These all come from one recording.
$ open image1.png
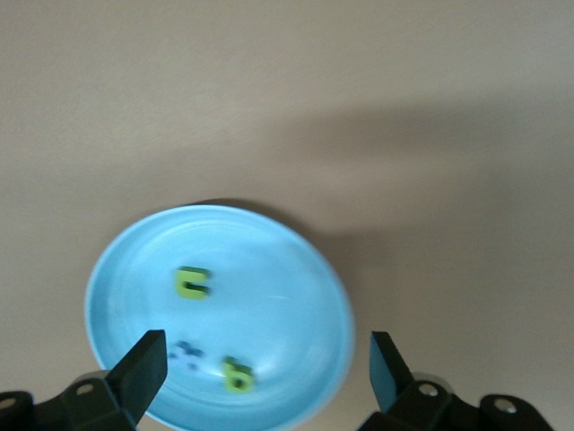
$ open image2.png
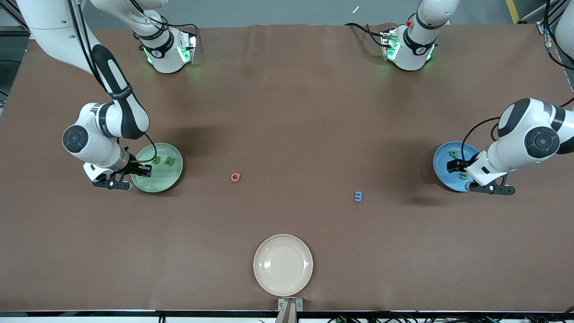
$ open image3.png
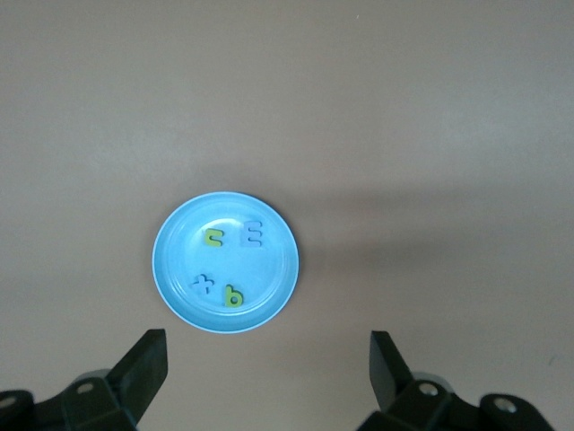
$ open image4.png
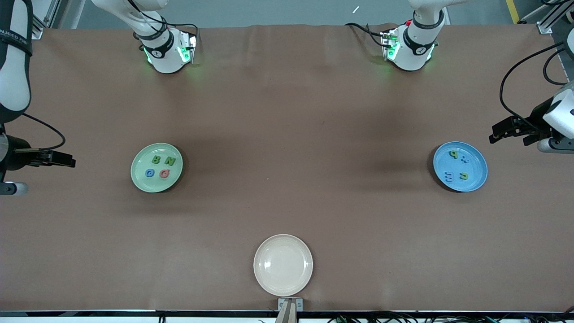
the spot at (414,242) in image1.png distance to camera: 257 millimetres
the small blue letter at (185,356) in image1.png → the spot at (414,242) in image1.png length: 206 millimetres
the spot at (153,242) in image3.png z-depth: 490 millimetres
